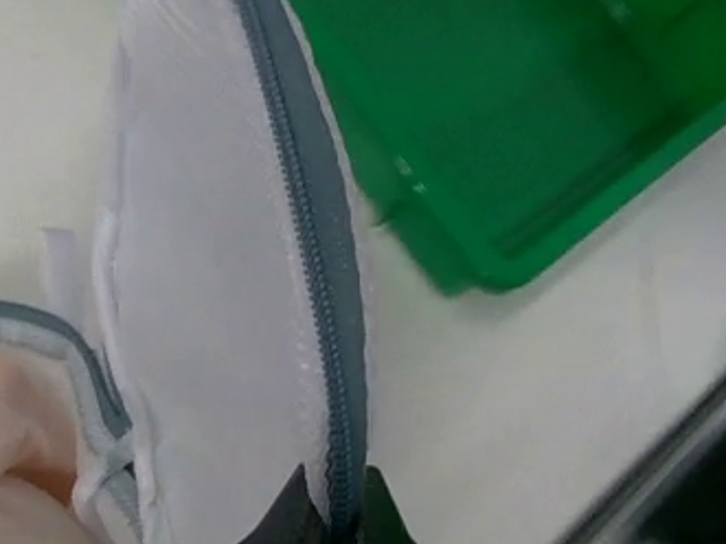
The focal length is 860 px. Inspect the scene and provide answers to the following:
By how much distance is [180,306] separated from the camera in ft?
0.681

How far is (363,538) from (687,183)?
17.91 inches

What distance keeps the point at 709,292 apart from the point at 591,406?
0.370ft

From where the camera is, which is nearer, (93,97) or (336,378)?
(336,378)

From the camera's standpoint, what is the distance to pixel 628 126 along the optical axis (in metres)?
0.502

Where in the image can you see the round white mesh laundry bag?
(229, 266)

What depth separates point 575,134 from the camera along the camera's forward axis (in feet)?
1.596

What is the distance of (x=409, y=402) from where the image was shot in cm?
39.6

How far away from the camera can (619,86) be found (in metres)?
0.511

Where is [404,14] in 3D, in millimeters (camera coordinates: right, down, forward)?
(23, -136, 476)

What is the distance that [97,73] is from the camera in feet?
1.325

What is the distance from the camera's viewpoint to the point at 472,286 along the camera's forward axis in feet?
1.332

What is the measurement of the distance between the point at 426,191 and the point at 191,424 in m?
0.190

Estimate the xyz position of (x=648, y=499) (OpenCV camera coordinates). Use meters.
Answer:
(0.142, 0.113, 0.415)

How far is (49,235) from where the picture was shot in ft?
1.192

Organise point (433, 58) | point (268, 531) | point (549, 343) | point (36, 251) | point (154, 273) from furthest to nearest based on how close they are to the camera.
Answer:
point (433, 58) → point (549, 343) → point (36, 251) → point (154, 273) → point (268, 531)

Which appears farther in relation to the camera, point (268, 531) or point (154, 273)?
point (154, 273)

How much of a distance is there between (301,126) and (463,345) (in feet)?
0.995
